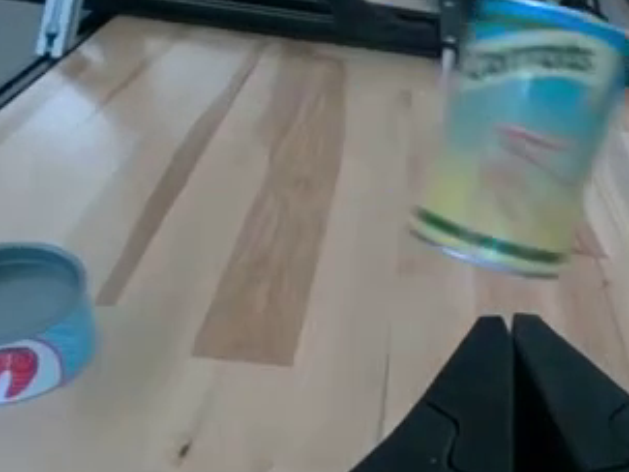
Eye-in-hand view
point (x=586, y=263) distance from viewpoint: 38.2 cm
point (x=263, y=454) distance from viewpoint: 27.4 cm
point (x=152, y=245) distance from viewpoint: 38.4 cm
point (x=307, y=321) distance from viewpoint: 33.7 cm
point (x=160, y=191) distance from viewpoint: 42.9 cm
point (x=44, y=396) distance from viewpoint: 29.8 cm
